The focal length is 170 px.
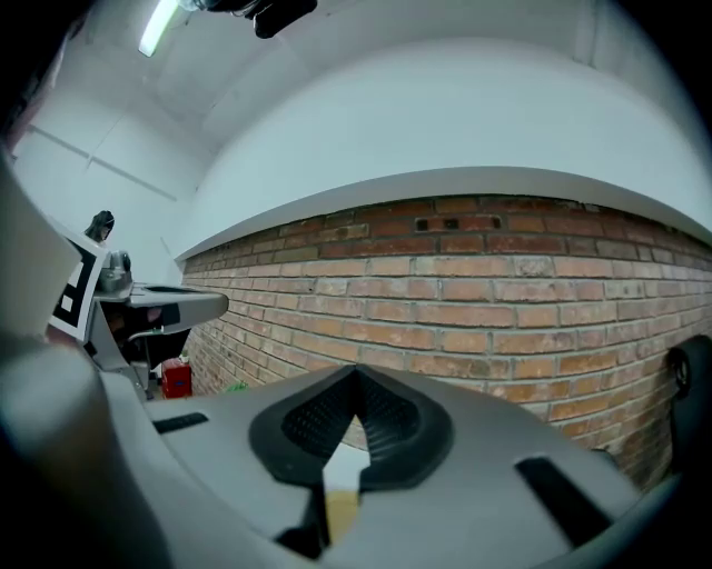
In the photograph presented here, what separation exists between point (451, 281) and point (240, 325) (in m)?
0.81

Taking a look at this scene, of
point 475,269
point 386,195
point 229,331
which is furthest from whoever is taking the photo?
point 229,331

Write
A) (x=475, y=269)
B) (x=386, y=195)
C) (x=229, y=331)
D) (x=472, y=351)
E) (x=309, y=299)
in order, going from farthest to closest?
(x=229, y=331) → (x=309, y=299) → (x=386, y=195) → (x=475, y=269) → (x=472, y=351)

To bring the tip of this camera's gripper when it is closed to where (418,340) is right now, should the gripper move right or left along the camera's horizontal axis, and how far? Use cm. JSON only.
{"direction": "right", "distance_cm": 14.9}

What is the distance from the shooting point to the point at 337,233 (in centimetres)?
51.8

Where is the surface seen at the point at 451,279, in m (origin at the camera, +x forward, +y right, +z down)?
(0.358, 0.218, -0.008)

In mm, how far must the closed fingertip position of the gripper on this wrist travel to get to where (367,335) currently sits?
317

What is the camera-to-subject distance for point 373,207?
0.48 meters

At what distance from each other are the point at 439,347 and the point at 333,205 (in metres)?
0.46

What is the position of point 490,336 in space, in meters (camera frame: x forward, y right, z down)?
(0.298, 0.287, 0.115)

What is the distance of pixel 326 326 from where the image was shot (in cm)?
46.6

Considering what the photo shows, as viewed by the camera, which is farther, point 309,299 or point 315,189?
point 309,299

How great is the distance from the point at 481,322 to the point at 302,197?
54.2 centimetres

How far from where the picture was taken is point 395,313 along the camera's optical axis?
396mm

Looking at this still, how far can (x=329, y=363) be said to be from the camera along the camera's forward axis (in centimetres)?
43.7

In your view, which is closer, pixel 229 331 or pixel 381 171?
pixel 381 171

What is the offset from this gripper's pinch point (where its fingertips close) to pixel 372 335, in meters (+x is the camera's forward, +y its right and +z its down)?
(0.301, 0.045, 0.078)

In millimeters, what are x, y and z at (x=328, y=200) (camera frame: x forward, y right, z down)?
(433, -78, -228)

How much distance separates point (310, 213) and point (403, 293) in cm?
37.5

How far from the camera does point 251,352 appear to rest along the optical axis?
581 mm

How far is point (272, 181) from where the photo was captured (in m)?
0.51

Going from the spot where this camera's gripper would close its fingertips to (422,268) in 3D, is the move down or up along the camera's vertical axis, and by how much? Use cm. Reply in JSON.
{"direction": "up", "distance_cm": 8.8}

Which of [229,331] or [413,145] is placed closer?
[413,145]

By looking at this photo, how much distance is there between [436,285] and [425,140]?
33.8cm

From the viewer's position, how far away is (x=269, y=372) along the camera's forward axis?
0.52 m

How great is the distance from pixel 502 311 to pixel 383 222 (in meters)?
0.37

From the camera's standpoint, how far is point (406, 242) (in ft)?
1.38
